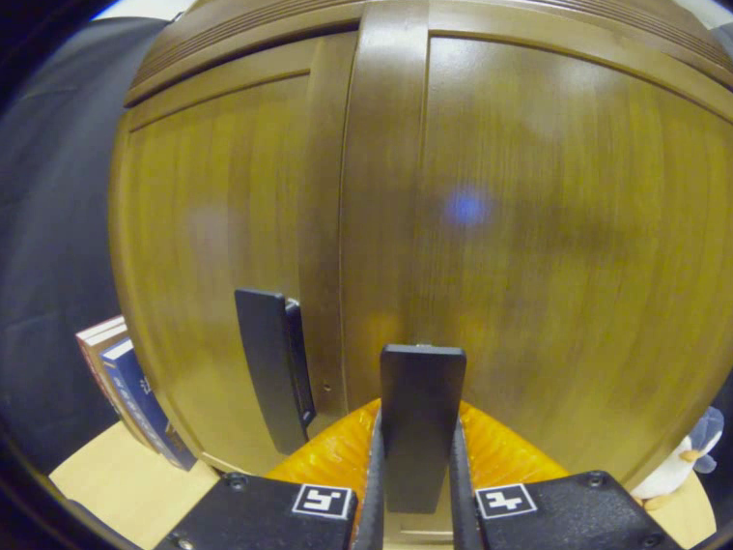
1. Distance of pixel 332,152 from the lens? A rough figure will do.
15 centimeters
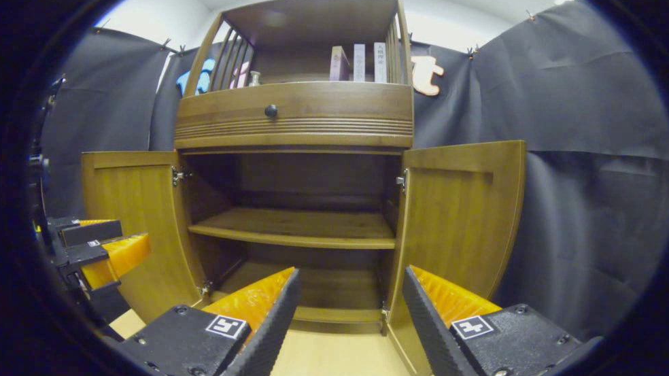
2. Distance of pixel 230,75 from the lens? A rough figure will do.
63 centimeters
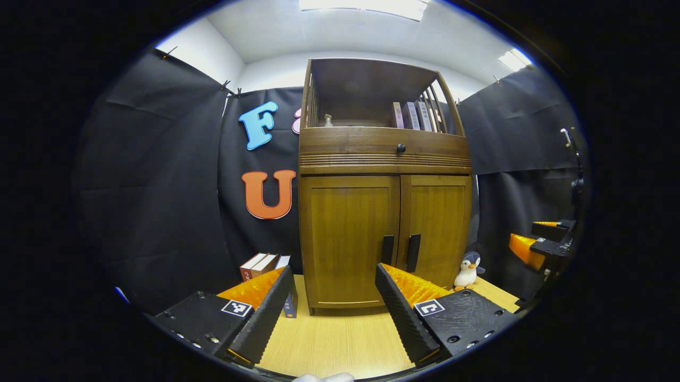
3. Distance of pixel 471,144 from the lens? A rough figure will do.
96 centimeters
